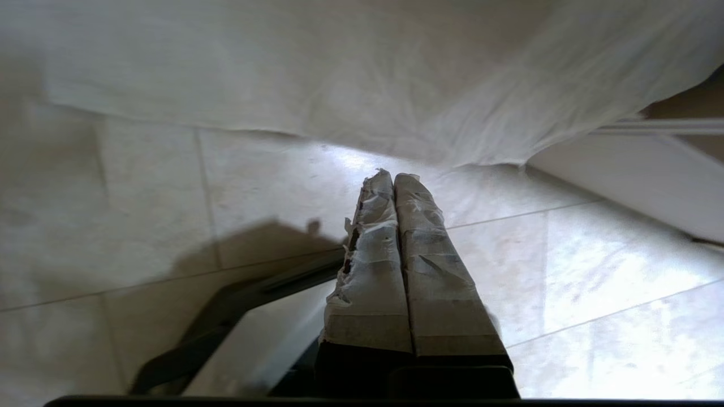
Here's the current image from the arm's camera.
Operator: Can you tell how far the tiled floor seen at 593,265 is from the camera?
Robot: 91.2 centimetres
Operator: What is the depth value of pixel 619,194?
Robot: 72.1 centimetres
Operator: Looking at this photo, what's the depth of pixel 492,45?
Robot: 25.0 centimetres
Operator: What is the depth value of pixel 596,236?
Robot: 89.8 centimetres
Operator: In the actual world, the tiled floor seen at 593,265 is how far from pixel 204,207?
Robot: 90.0 centimetres
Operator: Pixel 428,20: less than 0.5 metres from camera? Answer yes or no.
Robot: Yes
